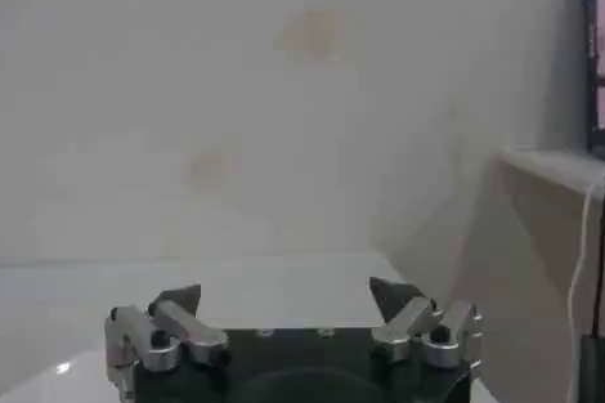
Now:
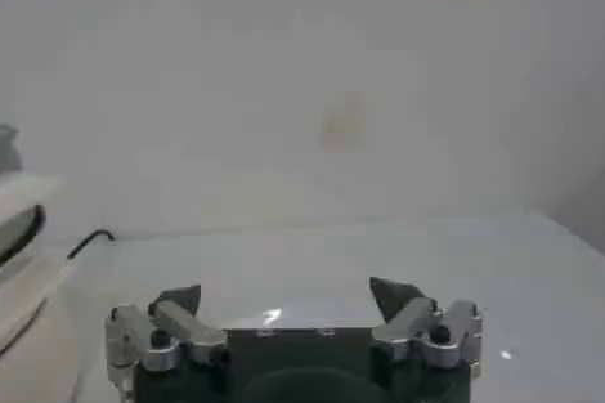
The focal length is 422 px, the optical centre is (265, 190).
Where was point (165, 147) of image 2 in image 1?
[30, 178]
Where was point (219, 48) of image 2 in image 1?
[89, 87]
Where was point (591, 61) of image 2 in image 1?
[419, 129]
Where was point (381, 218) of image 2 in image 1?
[242, 256]
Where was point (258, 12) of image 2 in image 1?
[129, 58]
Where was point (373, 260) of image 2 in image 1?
[222, 299]
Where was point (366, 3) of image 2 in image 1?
[230, 61]
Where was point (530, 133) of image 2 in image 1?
[372, 186]
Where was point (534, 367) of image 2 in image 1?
hidden
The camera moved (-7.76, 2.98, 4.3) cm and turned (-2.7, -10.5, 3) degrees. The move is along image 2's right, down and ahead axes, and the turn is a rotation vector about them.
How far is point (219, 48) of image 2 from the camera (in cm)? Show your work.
Same point in image 1: (89, 87)
Lens distortion: small
Corrected for the turn = (89, 87) rotated by (2.7, 10.5, -3) degrees = (167, 79)
Parallax in x = 167 - 219 = -52 px
Pixels from centre = 167 - 265 = -98 px
Depth = (focal length * move right - pixels from centre * move ahead) / parallax = (422 * (-7.76) - (-98) * 4.3) / (-52) = (-3274.72 - (-421.4)) / (-52) = -2853.32 / (-52) = 54.9 cm
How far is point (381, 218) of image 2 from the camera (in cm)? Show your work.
Same point in image 1: (242, 256)
Lens distortion: small
Corrected for the turn = (242, 256) rotated by (2.7, 10.5, -3) degrees = (323, 235)
Parallax in x = 323 - 381 = -58 px
Pixels from centre = 323 - 265 = 58 px
Depth = (focal length * move right - pixels from centre * move ahead) / parallax = (422 * (-7.76) - 58 * 4.3) / (-58) = (-3274.72 - 249.4) / (-58) = -3524.12 / (-58) = 60.8 cm
